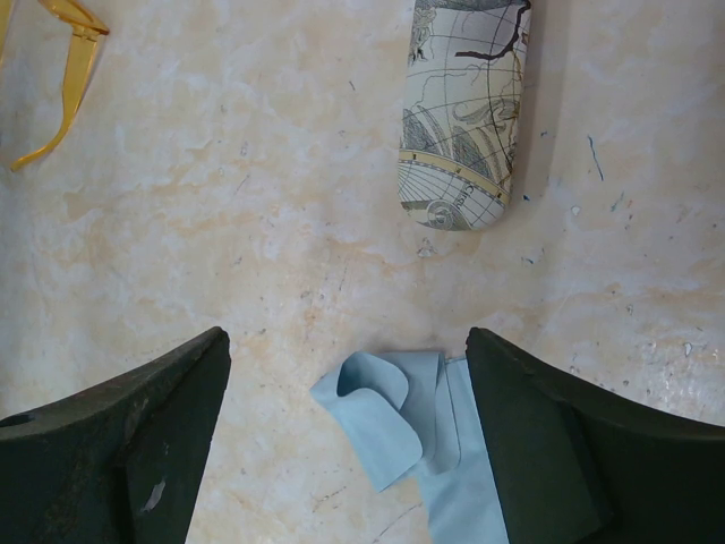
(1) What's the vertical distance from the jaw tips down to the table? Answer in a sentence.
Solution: The fingertips are 12.1 centimetres off the table.
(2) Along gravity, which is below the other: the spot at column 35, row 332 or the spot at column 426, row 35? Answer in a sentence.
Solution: Of the spot at column 35, row 332 and the spot at column 426, row 35, the spot at column 35, row 332 is lower.
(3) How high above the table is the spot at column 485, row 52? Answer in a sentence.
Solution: Relative to the table, the height of the spot at column 485, row 52 is 3.6 centimetres.
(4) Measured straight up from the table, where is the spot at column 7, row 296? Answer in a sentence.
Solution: The spot at column 7, row 296 is 0.0 centimetres above the table.
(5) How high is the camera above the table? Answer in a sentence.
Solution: The lens's height over the table is 25.6 centimetres.
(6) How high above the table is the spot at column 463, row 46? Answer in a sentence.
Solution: Relative to the table, the height of the spot at column 463, row 46 is 3.8 centimetres.
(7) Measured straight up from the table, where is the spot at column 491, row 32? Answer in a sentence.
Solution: The spot at column 491, row 32 is 3.6 centimetres above the table.
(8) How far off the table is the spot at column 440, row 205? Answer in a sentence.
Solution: The spot at column 440, row 205 is 3.3 centimetres above the table.
